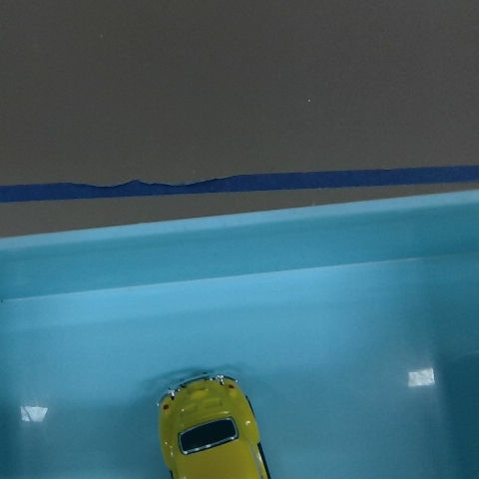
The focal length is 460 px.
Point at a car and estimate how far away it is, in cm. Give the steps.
Position in the image: (210, 431)
Endpoints: (159, 426), (257, 426)
Size in pixels = 257 - 159 = 98 px
Physical size ~ 4.6 cm
Distance = focal length * physical size / size in pixels = 460 * 4.6 / 98 = 21.6 cm
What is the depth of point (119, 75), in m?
0.278
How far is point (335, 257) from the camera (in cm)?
22.5
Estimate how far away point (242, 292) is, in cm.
24.8
